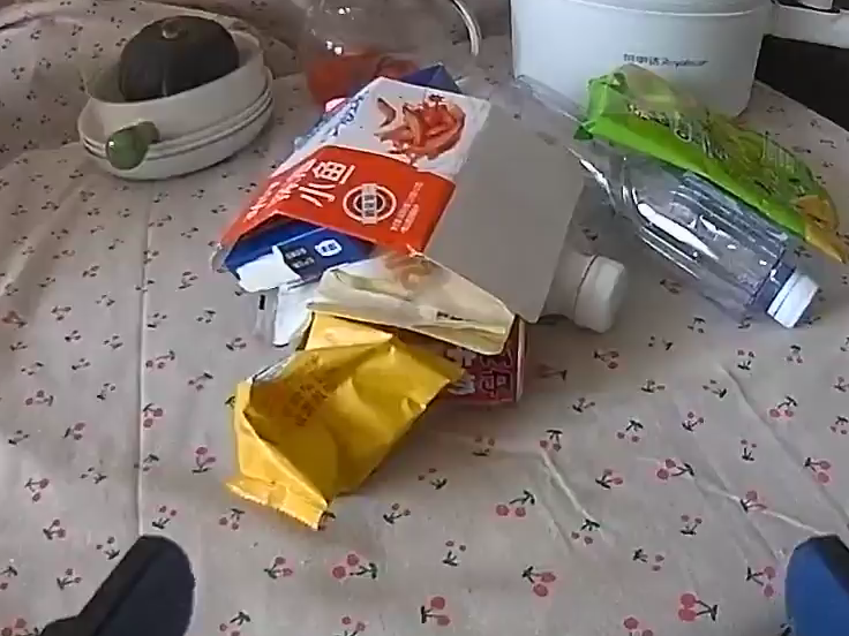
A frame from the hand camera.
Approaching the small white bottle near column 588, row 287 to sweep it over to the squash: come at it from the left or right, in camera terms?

Right

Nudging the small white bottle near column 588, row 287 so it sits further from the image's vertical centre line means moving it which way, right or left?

Right

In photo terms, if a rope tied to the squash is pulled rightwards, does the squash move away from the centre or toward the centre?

Toward the centre

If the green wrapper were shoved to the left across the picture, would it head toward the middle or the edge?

The middle

